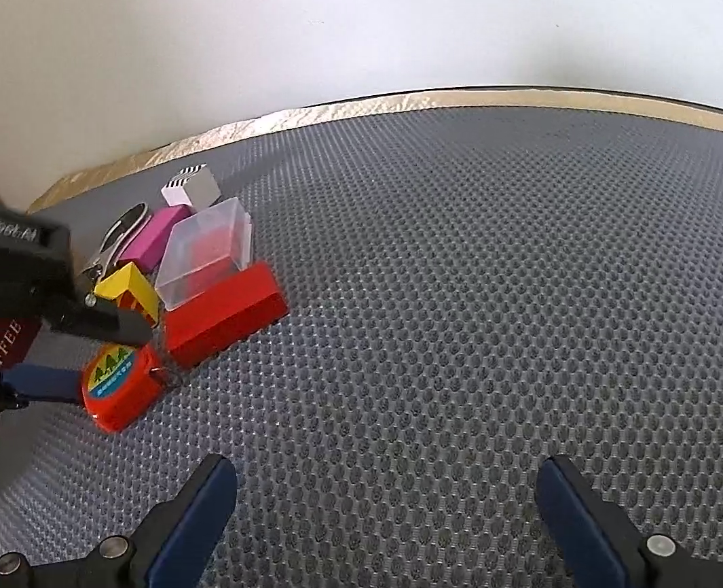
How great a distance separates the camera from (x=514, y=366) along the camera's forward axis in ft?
0.466

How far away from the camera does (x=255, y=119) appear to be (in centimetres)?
42.4

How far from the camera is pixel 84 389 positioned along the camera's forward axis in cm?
16.3

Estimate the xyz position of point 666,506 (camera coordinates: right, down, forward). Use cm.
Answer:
(9.4, 6.2, 9.0)

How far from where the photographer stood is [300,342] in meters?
0.177

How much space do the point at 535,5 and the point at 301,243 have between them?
12.63 inches

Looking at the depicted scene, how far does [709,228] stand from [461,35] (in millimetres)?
296

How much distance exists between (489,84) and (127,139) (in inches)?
20.05

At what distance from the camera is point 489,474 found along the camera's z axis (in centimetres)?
11.7

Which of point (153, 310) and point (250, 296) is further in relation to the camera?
point (153, 310)

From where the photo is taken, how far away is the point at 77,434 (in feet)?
0.565

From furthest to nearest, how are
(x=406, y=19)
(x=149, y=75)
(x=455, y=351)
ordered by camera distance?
1. (x=149, y=75)
2. (x=406, y=19)
3. (x=455, y=351)

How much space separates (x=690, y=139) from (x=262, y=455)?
0.352 m

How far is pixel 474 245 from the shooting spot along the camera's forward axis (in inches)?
7.55

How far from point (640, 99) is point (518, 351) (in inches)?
12.40

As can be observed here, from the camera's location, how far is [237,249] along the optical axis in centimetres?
20.6

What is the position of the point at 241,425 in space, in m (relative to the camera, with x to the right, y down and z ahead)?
(-0.048, 0.051, 0.155)

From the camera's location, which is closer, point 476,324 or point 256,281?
point 476,324

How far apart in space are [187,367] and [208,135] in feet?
1.174

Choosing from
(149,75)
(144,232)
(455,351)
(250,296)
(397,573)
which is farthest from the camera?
(149,75)

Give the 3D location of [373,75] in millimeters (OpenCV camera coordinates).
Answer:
(9, -235, 403)

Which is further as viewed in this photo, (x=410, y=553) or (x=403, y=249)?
(x=403, y=249)

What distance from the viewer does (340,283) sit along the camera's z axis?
0.196 m
